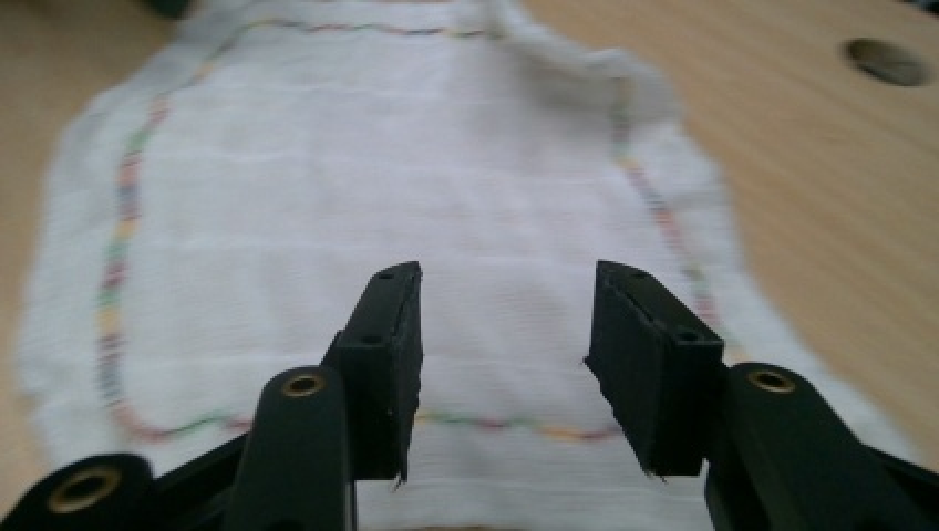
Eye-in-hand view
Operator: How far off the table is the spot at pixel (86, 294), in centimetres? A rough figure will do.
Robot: approx. 0 cm
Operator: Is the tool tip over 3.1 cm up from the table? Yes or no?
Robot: yes
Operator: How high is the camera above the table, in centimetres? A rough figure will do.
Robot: approx. 16 cm
